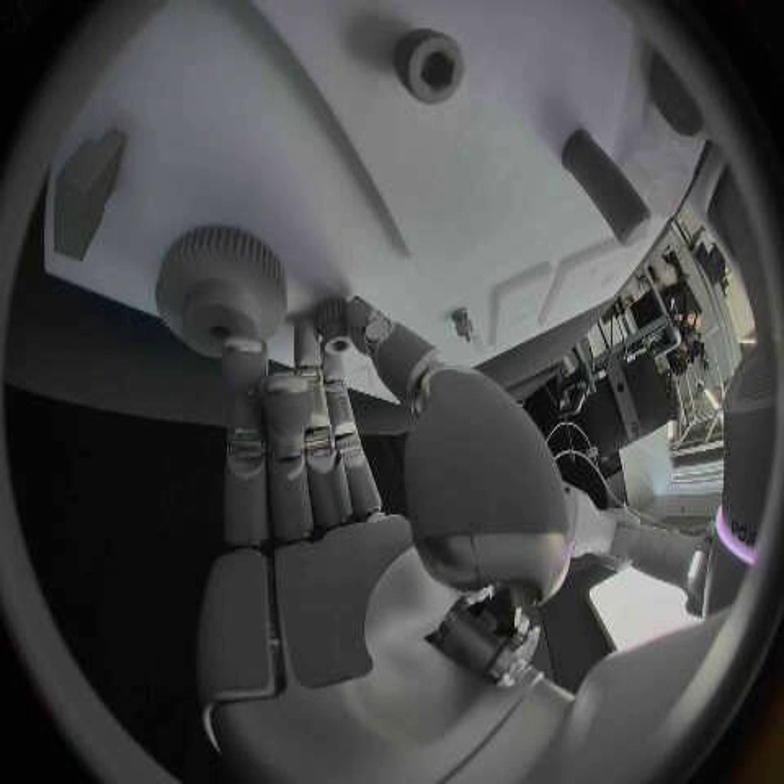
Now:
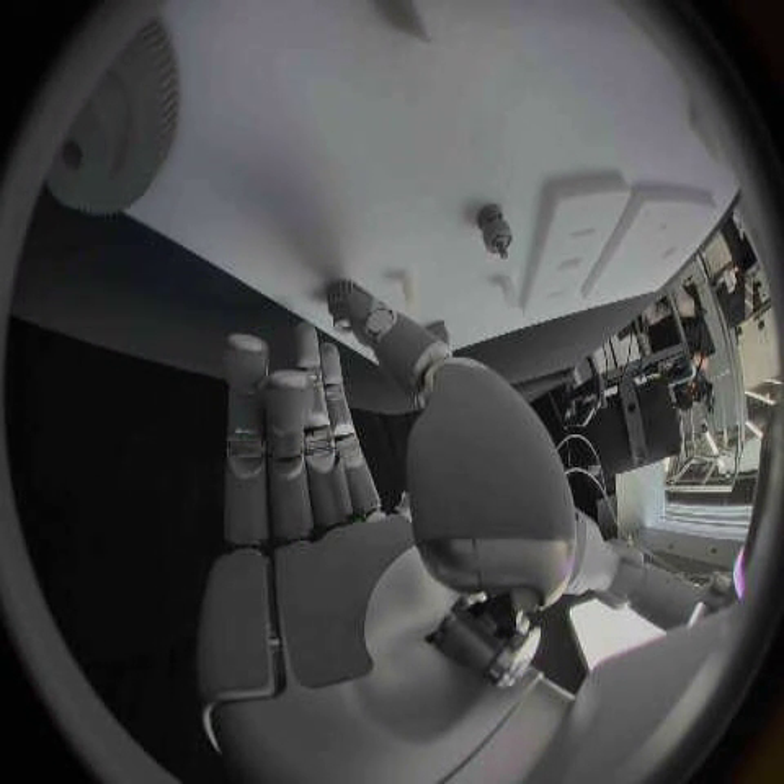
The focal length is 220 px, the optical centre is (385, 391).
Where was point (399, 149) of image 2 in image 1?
[404, 303]
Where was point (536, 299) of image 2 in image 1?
[501, 340]
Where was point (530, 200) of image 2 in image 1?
[483, 298]
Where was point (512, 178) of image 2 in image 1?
[469, 295]
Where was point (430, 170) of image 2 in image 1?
[421, 307]
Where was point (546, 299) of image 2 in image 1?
[509, 337]
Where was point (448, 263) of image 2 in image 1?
[434, 340]
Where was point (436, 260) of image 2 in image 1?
[427, 340]
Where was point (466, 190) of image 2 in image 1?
[442, 308]
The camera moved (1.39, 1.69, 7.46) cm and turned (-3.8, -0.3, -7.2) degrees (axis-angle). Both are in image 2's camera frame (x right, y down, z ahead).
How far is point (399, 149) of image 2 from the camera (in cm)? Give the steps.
In image 1: (404, 303)
Lens distortion: too large to triangulate
Depth ≈ 6.1 cm
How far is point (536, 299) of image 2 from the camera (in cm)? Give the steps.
In image 1: (501, 340)
Lens distortion: too large to triangulate
Depth ≈ 15.7 cm
